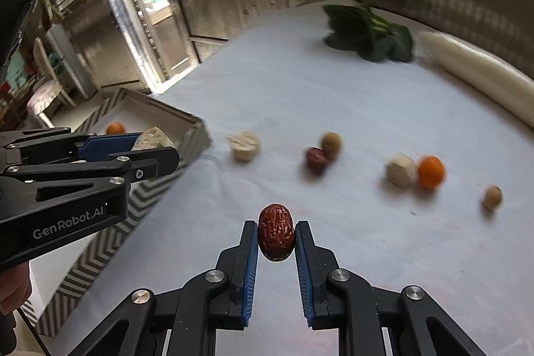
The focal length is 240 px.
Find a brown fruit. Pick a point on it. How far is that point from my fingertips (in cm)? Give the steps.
Where the fingertips would meet: pixel (272, 234), depth ≈ 12.9 cm
Brown fruit: pixel (277, 235), depth ≈ 11.2 cm
Forward = object depth - fingertip depth = 11.2 - 12.9 = -1.7 cm
Right of the fingertips ≈ 0.2 cm
Down from the fingertips ≈ -0.4 cm
Distance = √(forward² + right² + down²) = √((-1.7)² + 0.2² + (-0.4)²) = 1.8 cm
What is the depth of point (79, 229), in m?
0.072
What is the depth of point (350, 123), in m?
0.263
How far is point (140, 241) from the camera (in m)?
0.211
